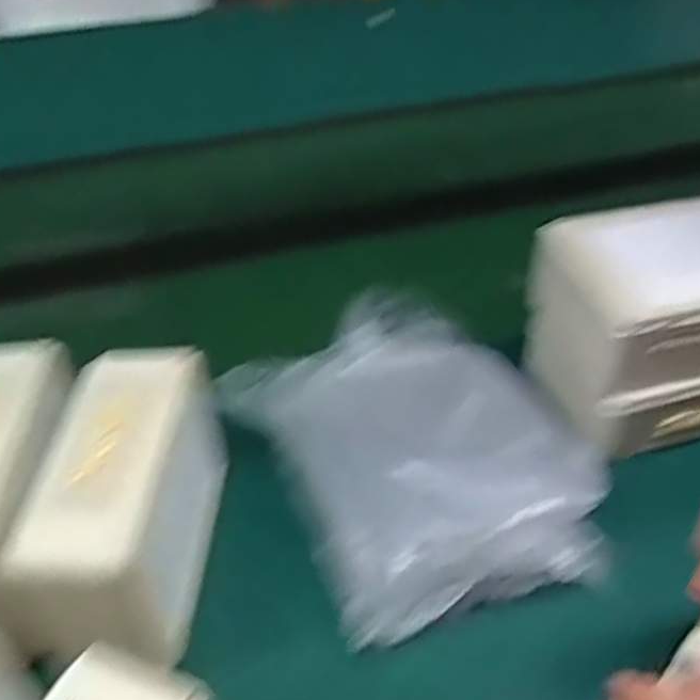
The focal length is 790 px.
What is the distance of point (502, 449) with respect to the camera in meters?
0.43

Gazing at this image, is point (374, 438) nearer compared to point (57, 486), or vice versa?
point (57, 486)

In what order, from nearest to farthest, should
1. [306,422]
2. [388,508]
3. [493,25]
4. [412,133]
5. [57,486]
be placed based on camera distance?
1. [57,486]
2. [388,508]
3. [306,422]
4. [412,133]
5. [493,25]

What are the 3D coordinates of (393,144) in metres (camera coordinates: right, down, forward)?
(0.045, -0.215, 0.825)

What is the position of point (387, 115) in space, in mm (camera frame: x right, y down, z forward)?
(41, -250, 842)

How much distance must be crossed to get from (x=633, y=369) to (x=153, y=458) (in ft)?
0.89

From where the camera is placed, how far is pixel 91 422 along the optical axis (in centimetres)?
38.0

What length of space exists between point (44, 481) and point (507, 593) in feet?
0.80

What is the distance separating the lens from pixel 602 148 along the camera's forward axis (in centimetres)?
91.3

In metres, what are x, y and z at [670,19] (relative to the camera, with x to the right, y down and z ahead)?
(0.508, -0.524, 1.246)

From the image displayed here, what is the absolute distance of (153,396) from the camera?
1.322 feet

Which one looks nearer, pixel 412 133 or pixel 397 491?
pixel 397 491

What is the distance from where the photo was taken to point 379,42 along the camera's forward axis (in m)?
1.23

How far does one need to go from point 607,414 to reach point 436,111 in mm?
497

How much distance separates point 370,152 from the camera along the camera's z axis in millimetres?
816

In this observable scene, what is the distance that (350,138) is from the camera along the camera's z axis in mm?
815

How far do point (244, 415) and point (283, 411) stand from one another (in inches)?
1.12

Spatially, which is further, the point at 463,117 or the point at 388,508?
the point at 463,117

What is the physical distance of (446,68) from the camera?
1219 millimetres

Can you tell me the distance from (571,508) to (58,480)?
0.25 m

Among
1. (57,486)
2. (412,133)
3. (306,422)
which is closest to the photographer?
(57,486)

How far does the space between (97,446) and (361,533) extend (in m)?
0.14

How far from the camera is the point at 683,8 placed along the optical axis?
1219mm
